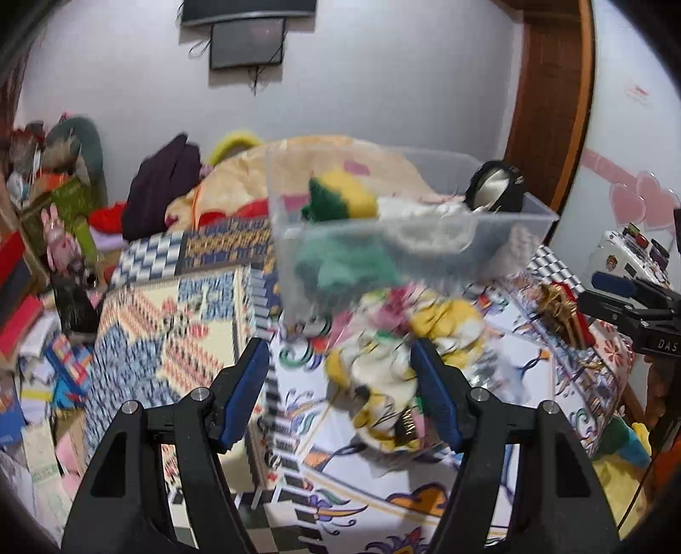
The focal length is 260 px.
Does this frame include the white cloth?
yes
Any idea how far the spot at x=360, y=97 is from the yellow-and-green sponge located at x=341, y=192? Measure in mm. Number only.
1556
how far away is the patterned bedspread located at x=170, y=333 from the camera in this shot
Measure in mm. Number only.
159
